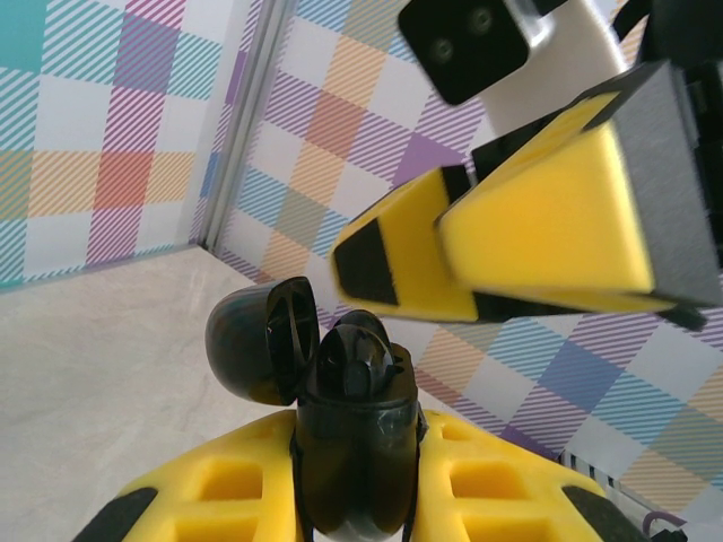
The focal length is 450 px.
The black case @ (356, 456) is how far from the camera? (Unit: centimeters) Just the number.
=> 6.7
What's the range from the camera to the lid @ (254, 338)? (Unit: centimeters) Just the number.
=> 7.7
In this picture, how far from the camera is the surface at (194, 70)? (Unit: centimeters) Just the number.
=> 66.2
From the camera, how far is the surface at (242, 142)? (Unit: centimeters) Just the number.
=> 79.8
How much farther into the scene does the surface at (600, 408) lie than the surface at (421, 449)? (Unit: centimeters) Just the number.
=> 59.0
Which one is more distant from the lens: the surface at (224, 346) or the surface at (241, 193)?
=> surface at (241, 193)
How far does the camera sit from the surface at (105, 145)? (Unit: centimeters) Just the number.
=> 59.2
